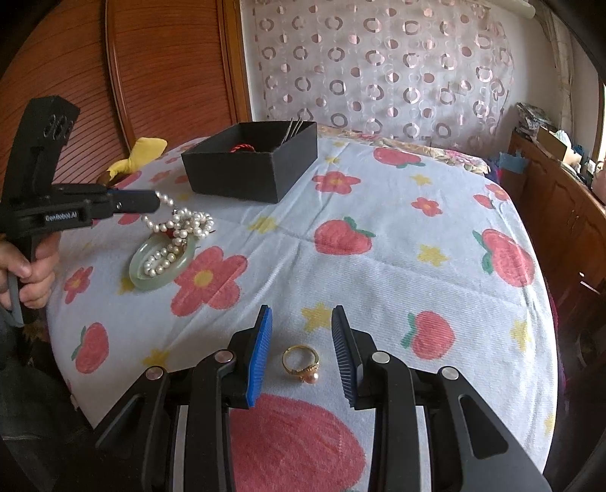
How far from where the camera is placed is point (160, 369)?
6.2cm

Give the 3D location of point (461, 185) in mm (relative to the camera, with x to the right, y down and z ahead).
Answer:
(220, -96, 257)

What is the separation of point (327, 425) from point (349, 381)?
4.6cm

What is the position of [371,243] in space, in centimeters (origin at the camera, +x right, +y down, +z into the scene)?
(5.7, -1.0, 18.6)

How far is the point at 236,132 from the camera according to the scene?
0.309m

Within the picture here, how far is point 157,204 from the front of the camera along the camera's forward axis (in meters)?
0.175

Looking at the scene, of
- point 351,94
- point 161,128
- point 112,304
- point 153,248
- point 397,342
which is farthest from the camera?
point 351,94

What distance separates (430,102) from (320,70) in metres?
0.986

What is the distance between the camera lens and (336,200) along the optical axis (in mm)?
234

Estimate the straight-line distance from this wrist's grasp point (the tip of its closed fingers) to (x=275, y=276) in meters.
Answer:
0.048

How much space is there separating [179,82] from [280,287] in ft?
3.923

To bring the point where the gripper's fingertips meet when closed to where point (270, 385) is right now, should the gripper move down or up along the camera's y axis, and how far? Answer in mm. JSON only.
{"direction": "down", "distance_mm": 34}

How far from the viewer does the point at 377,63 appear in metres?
1.352

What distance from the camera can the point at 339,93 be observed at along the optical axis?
166.8 centimetres

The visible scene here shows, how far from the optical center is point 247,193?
24.0cm

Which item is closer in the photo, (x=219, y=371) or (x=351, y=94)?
(x=219, y=371)

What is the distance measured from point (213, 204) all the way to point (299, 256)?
132 mm

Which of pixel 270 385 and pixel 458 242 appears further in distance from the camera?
pixel 458 242

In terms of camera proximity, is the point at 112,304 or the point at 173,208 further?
the point at 173,208

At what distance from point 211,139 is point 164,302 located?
0.225m

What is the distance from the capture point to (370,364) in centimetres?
7.4

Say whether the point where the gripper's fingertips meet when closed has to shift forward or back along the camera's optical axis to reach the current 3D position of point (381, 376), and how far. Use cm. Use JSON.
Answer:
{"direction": "back", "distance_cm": 6.1}

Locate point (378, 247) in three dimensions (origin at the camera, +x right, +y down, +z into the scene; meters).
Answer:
(0.062, -0.006, 0.182)

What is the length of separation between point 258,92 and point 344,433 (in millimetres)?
2548

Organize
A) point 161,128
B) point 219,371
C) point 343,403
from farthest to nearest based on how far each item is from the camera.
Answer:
point 161,128
point 343,403
point 219,371

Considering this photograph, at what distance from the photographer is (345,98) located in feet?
5.527

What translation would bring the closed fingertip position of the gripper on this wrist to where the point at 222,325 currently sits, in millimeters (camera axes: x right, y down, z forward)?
(-53, 9, 12)
